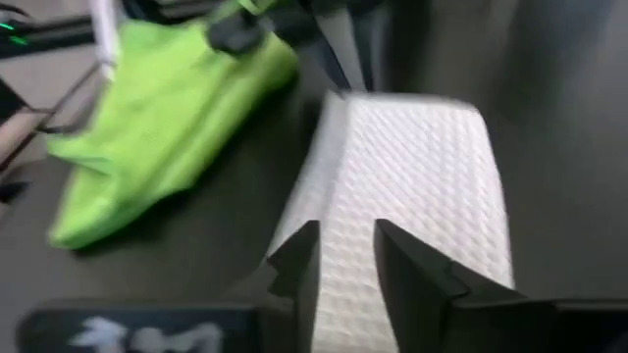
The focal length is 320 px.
The z-distance from the camera to the towel at pixel (412, 206) is 6.4in.
Between the point at (357, 31) and the point at (184, 93), the one that lies farther from the camera is the point at (184, 93).
Weighing the point at (330, 283) against the point at (561, 104) for camera distance, the nearer is the point at (330, 283).
Seen from the camera, the point at (317, 203) lies at a depth of 7.1in.
In camera coordinates, the point at (485, 202) has a depth of 6.3in.
